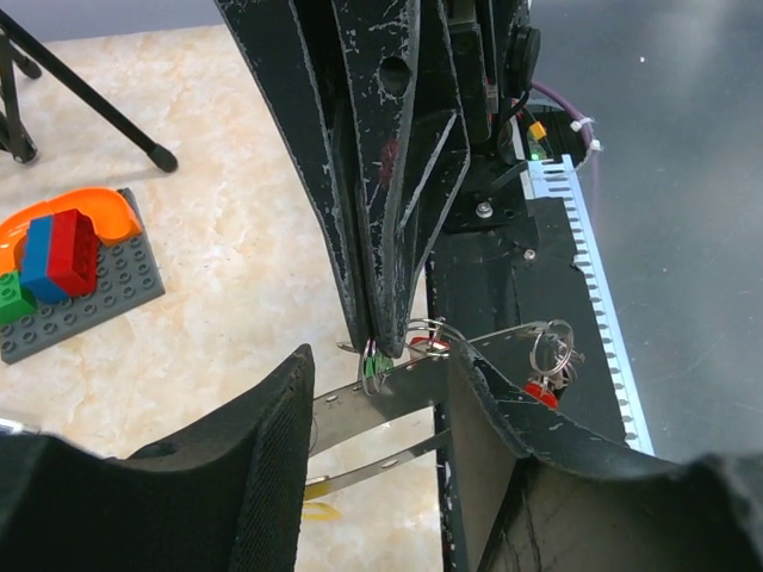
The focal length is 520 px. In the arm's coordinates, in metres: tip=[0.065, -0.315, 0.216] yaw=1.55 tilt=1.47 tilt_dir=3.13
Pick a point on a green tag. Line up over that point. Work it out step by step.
Green tag: at (377, 364)
Where the gripper would land: (384, 355)
Error right in the picture ≈ -0.003 m
Error up in the picture ≈ 0.002 m
Picture right, in the arm's axes = (cos(yaw), sin(yaw)) = (cos(1.55), sin(1.55)) = (0.021, 1.000)
Picture up, in the arm's axes = (-sin(yaw), cos(yaw)) = (-1.000, 0.021)
Move = error right × picture right + error up × picture up = -0.003 × (0.021, 1.000) + 0.002 × (-1.000, 0.021) = (-0.002, -0.003) m
Goal = tip + move = (0.065, -0.315) + (-0.002, -0.003) = (0.063, -0.318) m
Length of the move = √((-0.002)² + (-0.003)²) = 0.004 m
Lined up before moving (within 0.02 m)? 0.004 < 0.02, so yes
